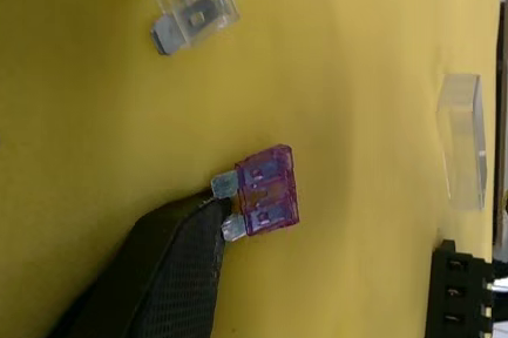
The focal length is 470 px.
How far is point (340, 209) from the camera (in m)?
0.136
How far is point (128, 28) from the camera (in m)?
0.069
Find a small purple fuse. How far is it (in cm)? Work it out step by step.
Position in the image: (261, 178)
Edges: (248, 157), (267, 231)
Apparent size = sqrt((267 - 248)^2 + (231 - 157)^2) = 76 px
Physical size ≈ 1.5 cm
Depth = focal length * physical size / apparent size = 470 * 1.5 / 76 = 9.3 cm
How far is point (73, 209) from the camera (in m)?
0.061
